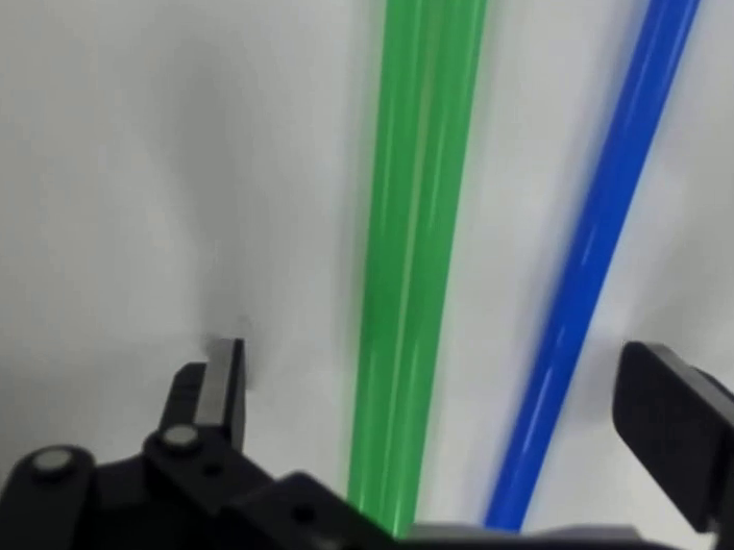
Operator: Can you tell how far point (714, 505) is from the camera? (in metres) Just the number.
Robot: 0.13
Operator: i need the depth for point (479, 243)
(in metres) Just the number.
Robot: 0.15
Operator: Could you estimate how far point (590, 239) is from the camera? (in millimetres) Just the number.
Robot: 153
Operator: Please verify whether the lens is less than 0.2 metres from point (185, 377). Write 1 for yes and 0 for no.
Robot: 1
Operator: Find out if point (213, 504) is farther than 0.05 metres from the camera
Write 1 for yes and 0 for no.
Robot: 1
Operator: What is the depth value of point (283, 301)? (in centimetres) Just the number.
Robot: 15
